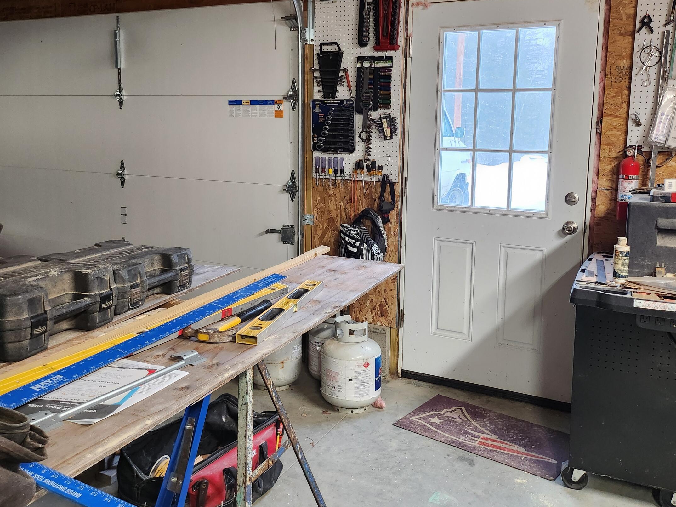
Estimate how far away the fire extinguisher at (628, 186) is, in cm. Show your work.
Edges: (630, 145), (625, 219)
Real size ~ 34.1 cm
Size in pixels = sqrt((630 - 625)**2 + (219 - 145)**2) = 74 px
Focal length ~ 650 px
Depth = focal length * real size / size in pixels = 650 * 34.1 / 74 = 299.5 cm
